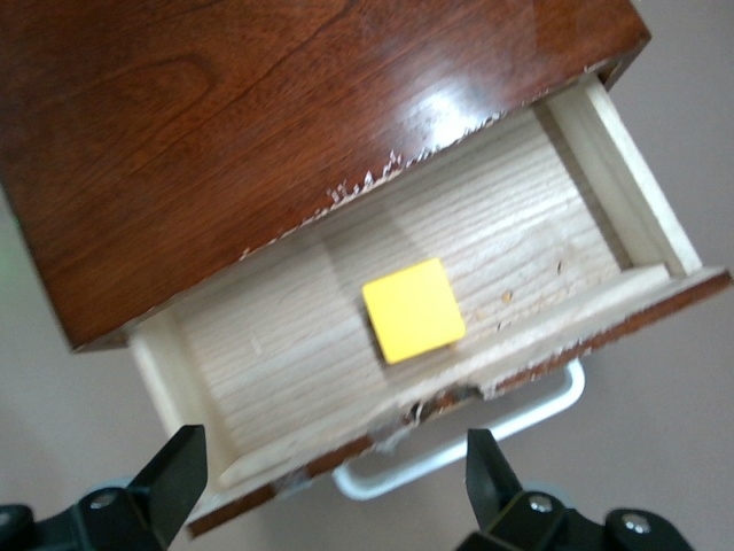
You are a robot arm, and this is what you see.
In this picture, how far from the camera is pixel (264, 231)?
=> It's about 0.234 m away.
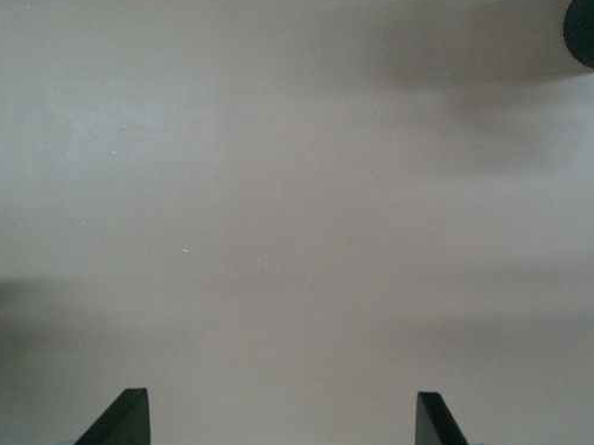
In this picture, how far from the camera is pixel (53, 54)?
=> It's about 0.550 m away.
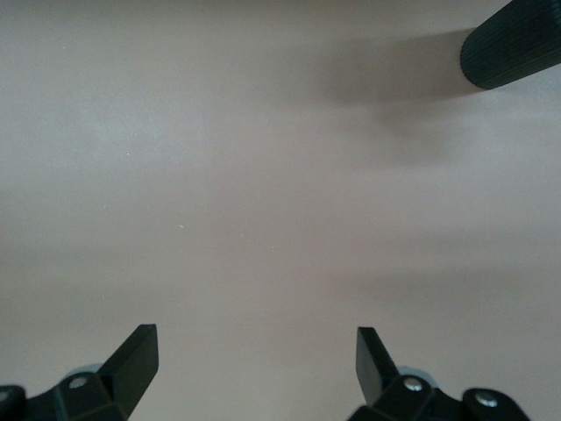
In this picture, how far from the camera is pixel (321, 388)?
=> It's about 0.594 m away.
